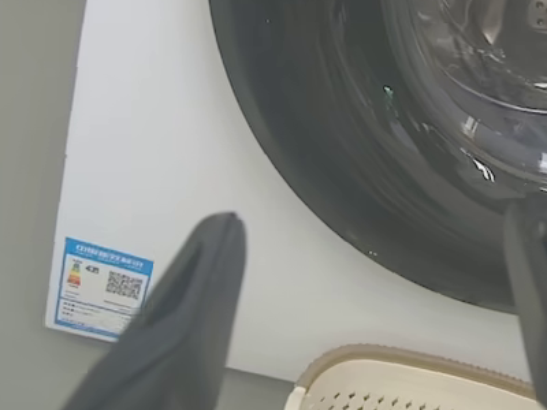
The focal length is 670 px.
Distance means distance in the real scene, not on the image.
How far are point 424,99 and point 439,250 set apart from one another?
0.10m

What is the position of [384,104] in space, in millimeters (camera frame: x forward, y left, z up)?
(389, -66, 58)

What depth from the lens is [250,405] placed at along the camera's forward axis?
605mm

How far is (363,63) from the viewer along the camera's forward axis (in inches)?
14.70

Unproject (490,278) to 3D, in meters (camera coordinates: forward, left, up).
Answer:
(0.439, -0.144, -0.050)

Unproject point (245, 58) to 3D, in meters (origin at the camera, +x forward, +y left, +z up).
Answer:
(0.363, 0.015, 0.079)

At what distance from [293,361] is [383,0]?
0.33 m

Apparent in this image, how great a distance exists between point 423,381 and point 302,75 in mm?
276

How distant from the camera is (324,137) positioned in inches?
15.38

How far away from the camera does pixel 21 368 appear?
22.66 inches

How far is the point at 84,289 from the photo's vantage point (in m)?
0.55

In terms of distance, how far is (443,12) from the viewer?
385 millimetres

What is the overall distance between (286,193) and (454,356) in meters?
0.21

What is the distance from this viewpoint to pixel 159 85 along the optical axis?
0.41m

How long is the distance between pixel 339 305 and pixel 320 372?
60mm

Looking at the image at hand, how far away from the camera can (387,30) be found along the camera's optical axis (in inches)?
14.70

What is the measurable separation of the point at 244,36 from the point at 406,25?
9.8 cm

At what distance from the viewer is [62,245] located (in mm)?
516
